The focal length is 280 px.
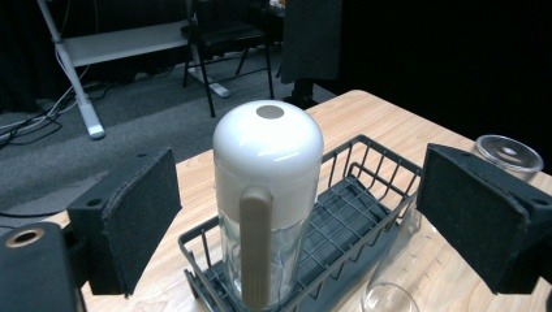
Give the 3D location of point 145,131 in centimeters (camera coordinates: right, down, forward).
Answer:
(-72.6, -13.5, 156.2)

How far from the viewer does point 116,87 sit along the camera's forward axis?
76.42 inches

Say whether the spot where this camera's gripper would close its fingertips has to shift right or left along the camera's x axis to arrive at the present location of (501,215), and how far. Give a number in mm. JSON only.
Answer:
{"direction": "right", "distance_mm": 44}

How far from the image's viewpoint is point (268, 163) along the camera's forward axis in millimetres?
128

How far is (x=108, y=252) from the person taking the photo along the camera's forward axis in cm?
6.5

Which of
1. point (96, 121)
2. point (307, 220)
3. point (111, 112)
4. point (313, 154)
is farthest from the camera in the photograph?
point (111, 112)

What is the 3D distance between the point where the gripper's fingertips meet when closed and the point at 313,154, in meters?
0.03

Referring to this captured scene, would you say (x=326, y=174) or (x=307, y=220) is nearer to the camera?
(x=307, y=220)

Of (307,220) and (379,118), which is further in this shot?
(379,118)

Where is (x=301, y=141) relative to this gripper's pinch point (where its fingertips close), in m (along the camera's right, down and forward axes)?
(0.002, -0.009, 0.023)

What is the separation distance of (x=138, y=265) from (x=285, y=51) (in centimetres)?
141.5

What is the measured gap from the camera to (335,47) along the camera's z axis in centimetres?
134.4

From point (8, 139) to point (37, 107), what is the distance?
30.7 centimetres

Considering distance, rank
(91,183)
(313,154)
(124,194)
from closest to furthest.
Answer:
1. (124,194)
2. (313,154)
3. (91,183)

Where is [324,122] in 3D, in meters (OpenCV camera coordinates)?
(0.093, -0.064, 0.540)

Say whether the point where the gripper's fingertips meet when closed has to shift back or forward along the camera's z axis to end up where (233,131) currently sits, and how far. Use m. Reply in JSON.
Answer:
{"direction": "forward", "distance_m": 0.024}

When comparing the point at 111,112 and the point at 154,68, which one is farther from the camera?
the point at 154,68

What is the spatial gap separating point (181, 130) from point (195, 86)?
526mm

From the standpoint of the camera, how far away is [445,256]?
17.8 cm

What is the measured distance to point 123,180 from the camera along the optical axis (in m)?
0.07

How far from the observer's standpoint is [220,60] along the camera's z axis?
7.549ft

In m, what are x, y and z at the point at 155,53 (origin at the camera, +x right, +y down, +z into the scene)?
(-0.878, -0.746, 2.048)

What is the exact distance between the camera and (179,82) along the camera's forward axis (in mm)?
2019

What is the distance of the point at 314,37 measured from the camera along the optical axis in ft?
4.35

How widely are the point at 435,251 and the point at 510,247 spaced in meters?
0.13

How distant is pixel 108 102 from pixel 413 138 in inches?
73.56
